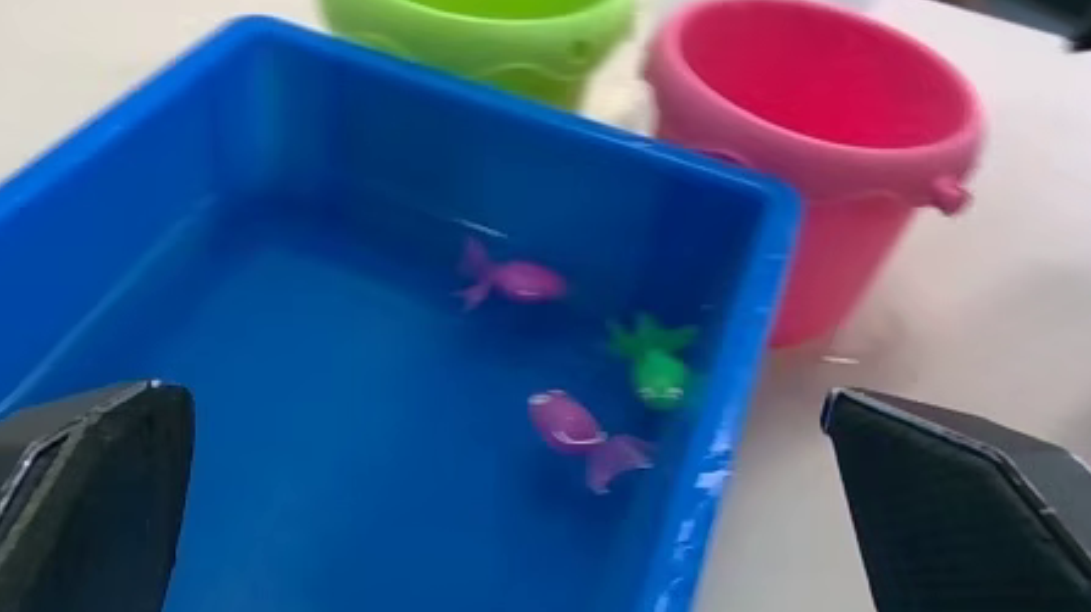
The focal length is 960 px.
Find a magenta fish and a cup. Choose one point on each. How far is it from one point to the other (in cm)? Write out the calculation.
Magenta fish: pixel (562, 423), depth ≈ 28.1 cm
Cup: pixel (794, 88), depth ≈ 36.3 cm
Gap in the image plane ≈ 15.4 cm
Depth gap = 36.3 - 28.1 = 8.2 cm
Straight-line distance = √(gap in the image plane² + depth gap²) = √(15.4² + 8.2²) = 17.4 cm
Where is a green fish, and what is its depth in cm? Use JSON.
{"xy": [665, 381], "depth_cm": 28.1}
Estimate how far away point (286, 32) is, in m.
0.310
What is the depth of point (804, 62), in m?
0.359
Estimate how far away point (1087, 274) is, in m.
0.406
